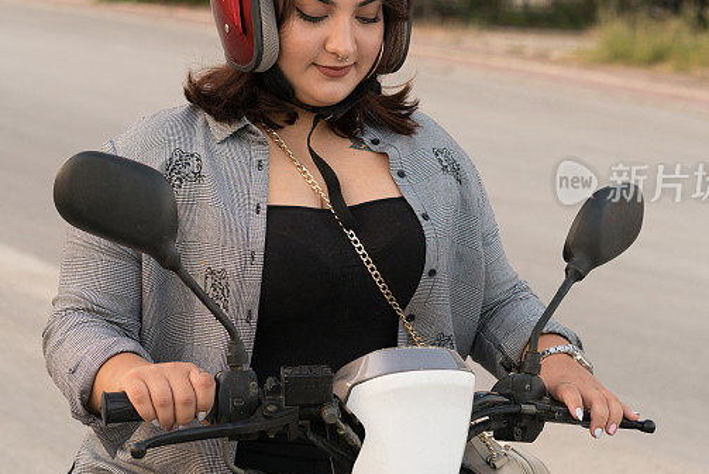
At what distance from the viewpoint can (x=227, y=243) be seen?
2.68 metres

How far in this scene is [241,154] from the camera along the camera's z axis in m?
2.79

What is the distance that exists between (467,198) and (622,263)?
5372 millimetres

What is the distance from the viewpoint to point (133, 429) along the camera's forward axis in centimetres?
265

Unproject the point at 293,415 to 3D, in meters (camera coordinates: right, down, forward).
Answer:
(-0.08, 0.23, 2.19)

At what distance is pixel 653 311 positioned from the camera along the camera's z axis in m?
7.22

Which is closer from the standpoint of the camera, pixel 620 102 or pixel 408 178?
pixel 408 178

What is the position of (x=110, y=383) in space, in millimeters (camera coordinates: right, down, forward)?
(-355, 212, 2452)

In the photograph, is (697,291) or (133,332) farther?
(697,291)

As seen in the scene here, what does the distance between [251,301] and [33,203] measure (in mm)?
6182

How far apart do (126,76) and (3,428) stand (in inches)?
381

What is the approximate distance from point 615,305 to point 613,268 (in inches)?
31.6

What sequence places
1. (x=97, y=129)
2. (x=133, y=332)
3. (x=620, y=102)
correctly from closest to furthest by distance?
(x=133, y=332)
(x=97, y=129)
(x=620, y=102)

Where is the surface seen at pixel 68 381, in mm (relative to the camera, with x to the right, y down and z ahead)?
(-429, 217, 2524)

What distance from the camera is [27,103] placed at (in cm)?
1241

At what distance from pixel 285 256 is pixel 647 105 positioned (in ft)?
43.1

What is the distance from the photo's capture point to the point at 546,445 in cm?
534

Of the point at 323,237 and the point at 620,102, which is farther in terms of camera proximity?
the point at 620,102

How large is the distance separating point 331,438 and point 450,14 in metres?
22.4

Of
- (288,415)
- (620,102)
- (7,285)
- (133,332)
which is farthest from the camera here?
(620,102)

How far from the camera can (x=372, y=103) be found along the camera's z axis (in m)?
2.98

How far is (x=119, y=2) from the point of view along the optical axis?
25.4 m

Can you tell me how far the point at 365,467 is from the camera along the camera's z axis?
2.08 meters
